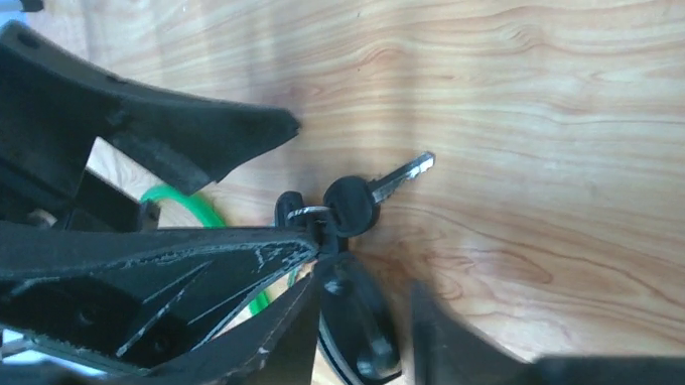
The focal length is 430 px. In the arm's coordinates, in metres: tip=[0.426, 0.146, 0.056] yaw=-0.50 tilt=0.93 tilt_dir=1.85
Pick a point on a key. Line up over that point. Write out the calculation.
Key: at (355, 196)
Spot straight below the gripper: (430, 261)
Offset right in the image ≈ -0.035 m
Offset up in the image ≈ 0.024 m
Image right, in the arm's axes = (cos(yaw), sin(yaw)) = (cos(-0.50), sin(-0.50)) = (0.878, -0.479)
Image up, in the arm's axes = (-sin(yaw), cos(yaw)) = (0.479, 0.878)
Move = offset right × image right + offset up × image up = -0.035 × (0.878, -0.479) + 0.024 × (0.479, 0.878) = (-0.019, 0.038) m
New position = tip + move = (0.426, 0.146) + (-0.019, 0.038) = (0.407, 0.184) m
Length of the move = √((-0.019)² + 0.038²) = 0.042 m
Lined up to begin with (within 0.02 m)? 0.042 ≥ 0.02, so no
